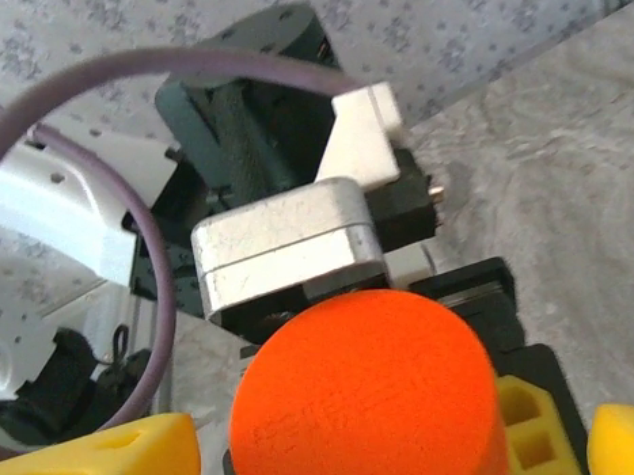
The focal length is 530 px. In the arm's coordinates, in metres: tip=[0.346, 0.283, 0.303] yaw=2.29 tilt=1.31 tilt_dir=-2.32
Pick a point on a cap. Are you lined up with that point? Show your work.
Cap: at (359, 403)
Spot straight below the gripper: (393, 434)
Gap right in the picture: about -0.005 m
Gap up in the picture: about 0.004 m
Picture right, in the arm's axes = (cos(yaw), sin(yaw)) = (cos(2.29), sin(2.29)) = (-0.659, 0.752)
Picture up, in the arm's axes = (-sin(yaw), cos(yaw)) = (-0.752, -0.659)
Move = gap right * picture right + gap up * picture up = -0.005 * (-0.659, 0.752) + 0.004 * (-0.752, -0.659) = (0.000, -0.006) m
Target = tip + move = (0.346, 0.283) + (0.000, -0.006) = (0.346, 0.277) m
Distance to move = sqrt(0.000^2 + (-0.006)^2) = 0.006 m
Lined up (within 0.02 m)? 0.006 < 0.02, so yes
